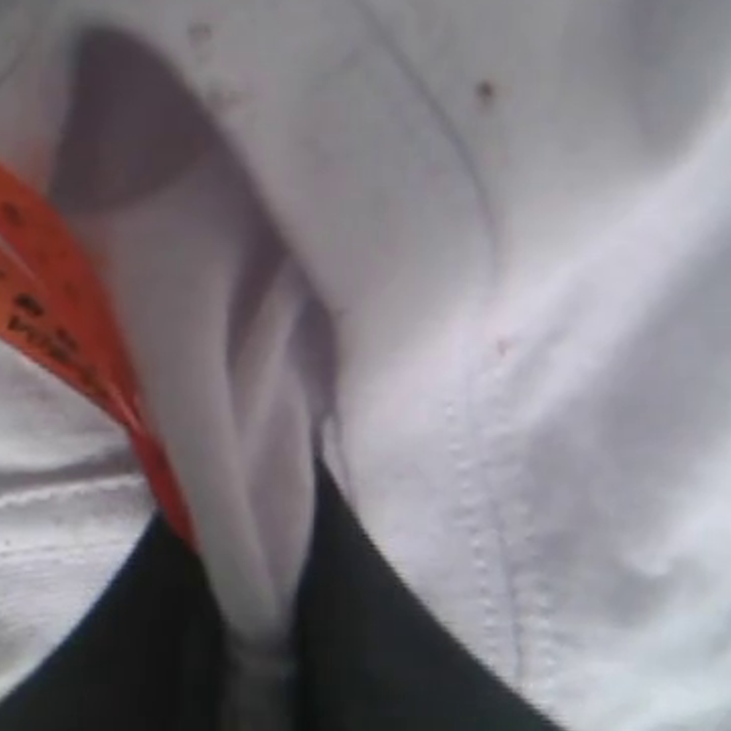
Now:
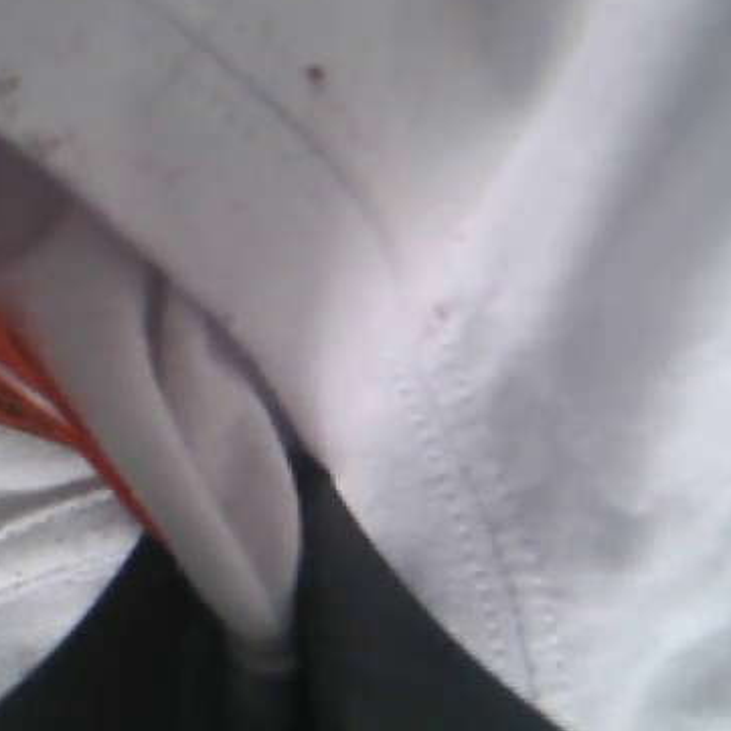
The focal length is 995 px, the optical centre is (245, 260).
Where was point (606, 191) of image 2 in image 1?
[679, 269]
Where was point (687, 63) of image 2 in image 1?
out of view
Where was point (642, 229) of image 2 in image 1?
[704, 313]
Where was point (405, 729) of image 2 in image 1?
on the gripper
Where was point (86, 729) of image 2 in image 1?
on the gripper
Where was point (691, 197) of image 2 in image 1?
out of view
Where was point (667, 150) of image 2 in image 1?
out of view
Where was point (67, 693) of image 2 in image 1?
on the gripper
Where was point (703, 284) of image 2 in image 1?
out of view
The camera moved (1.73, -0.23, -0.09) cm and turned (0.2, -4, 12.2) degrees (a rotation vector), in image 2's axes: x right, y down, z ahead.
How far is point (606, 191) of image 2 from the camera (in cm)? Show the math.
Match in image 1: (679, 269)
Lens distortion: small
With the camera's turn undone = (679, 269) rotated by (-0.2, 4, -12.2) degrees = (756, 170)
Parallax in x = 756 - 606 = 150 px
Pixels from centre = 756 - 245 = 511 px
Depth = (focal length * move right - pixels from centre * move ahead) / parallax = (995 * 1.73 - 511 * (-0.09)) / 150 = (1721.35 - (-45.99)) / 150 = 1767.34 / 150 = 11.8 cm
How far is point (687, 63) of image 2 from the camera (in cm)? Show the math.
Match in image 1: out of view, so can't triangulate
Estimated depth: about 11.4 cm
